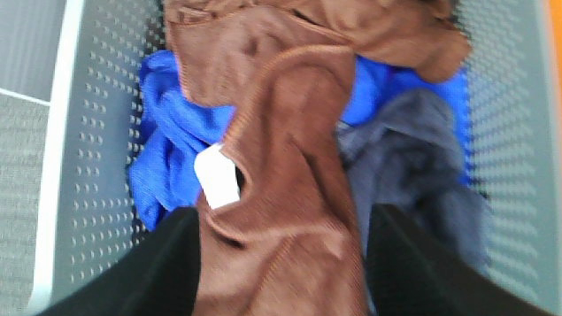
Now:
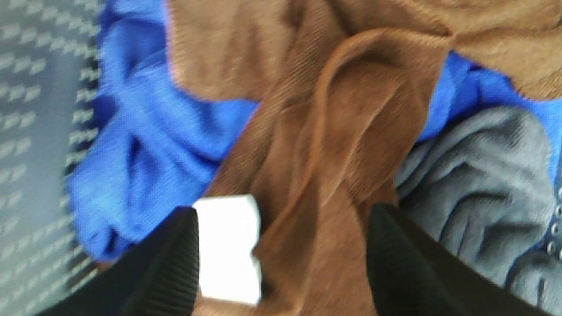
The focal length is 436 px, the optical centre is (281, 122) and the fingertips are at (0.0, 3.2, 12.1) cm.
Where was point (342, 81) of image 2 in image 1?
[282, 79]
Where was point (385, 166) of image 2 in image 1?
[322, 129]
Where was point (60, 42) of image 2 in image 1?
[118, 82]
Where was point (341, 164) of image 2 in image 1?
[287, 127]
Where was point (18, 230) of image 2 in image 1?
[98, 207]
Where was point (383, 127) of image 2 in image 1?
[316, 105]
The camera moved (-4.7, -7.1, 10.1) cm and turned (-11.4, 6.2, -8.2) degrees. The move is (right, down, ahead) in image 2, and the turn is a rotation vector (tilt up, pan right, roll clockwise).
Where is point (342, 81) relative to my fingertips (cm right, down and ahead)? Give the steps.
In image 1: (282, 79)
Lens distortion: small
Without the rotation = (282, 79) rotated by (11.4, -6.2, 8.2) degrees = (247, -15)
Parallax in y = -15 - 81 = -96 px
Pixels from centre = -15 - 122 = -137 px
Depth = (focal length * move down - pixels from centre * move ahead) / parallax = (436 * (-7.1) - (-137) * 10.1) / (-96) = (-3095.6 - (-1383.7)) / (-96) = -1711.9 / (-96) = 17.8 cm
Right of the camera = (x - centre x) * depth / focal length = (342 - 281) * 17.8 / 436 = 2.5 cm
Down from the camera = (y - centre y) * depth / focal length = (81 - 122) * 17.8 / 436 = -1.7 cm
Offset = (right, down, depth) - fingertips = (2.5, -1.7, 17.8) - (0.0, 3.2, 12.1) = (2.5, -4.9, 5.7) cm
Between the fingers? no
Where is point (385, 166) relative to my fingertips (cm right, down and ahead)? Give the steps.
In image 1: (322, 129)
Lens distortion: small
Without the rotation = (322, 129) rotated by (11.4, -6.2, 8.2) degrees = (280, 44)
Parallax in y = 44 - 166 = -122 px
Pixels from centre = 44 - 122 = -78 px
Depth = (focal length * move down - pixels from centre * move ahead) / parallax = (436 * (-7.1) - (-78) * 10.1) / (-122) = (-3095.6 - (-787.8)) / (-122) = -2307.8 / (-122) = 18.9 cm
Right of the camera = (x - centre x) * depth / focal length = (385 - 281) * 18.9 / 436 = 4.5 cm
Down from the camera = (y - centre y) * depth / focal length = (166 - 122) * 18.9 / 436 = 1.9 cm
Offset = (right, down, depth) - fingertips = (4.5, 1.9, 18.9) - (0.0, 3.2, 12.1) = (4.5, -1.3, 6.8) cm
Between the fingers? no
